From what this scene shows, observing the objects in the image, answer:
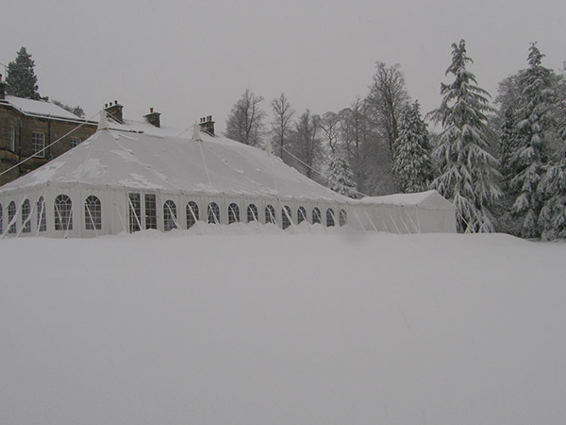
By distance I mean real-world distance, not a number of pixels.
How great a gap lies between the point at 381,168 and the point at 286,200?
62.2 feet

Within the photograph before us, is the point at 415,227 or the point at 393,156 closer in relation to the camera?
the point at 415,227

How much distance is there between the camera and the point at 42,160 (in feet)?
79.0

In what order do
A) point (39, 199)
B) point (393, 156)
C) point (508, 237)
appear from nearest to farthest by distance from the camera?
point (39, 199), point (508, 237), point (393, 156)

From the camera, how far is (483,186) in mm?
26087

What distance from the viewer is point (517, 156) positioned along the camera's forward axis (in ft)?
91.8

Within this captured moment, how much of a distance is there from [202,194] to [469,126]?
1736cm

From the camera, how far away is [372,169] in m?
36.7

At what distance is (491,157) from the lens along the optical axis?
26060mm

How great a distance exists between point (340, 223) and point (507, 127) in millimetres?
16978

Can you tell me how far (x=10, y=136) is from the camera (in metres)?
22.0

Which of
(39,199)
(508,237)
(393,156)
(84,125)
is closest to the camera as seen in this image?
(39,199)

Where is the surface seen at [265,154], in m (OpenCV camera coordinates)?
(-0.91, -3.01, 24.25)

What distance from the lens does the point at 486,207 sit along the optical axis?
27422 millimetres

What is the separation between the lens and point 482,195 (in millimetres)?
26037

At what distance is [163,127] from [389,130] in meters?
16.1

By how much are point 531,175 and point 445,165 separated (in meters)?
4.48

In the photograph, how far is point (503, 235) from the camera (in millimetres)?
21513

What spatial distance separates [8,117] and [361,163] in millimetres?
25083

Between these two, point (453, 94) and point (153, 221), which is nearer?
point (153, 221)

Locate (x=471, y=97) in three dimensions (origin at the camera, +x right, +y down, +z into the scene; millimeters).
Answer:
(10613, -6478, 27011)

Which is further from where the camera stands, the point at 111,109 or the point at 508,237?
the point at 111,109

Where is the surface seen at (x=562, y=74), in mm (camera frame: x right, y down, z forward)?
(13773, -6819, 23808)
